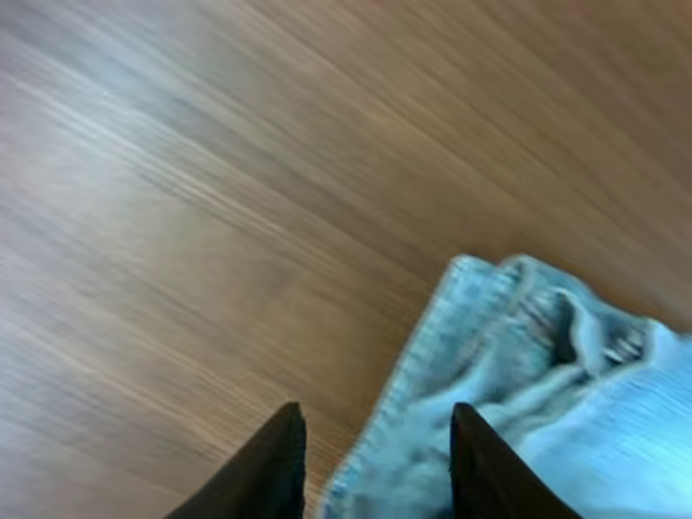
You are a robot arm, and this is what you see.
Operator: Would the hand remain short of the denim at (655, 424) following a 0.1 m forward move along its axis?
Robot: Yes
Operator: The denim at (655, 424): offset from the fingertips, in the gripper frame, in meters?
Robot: 0.168 m to the right; 0.143 m down; 0.141 m forward
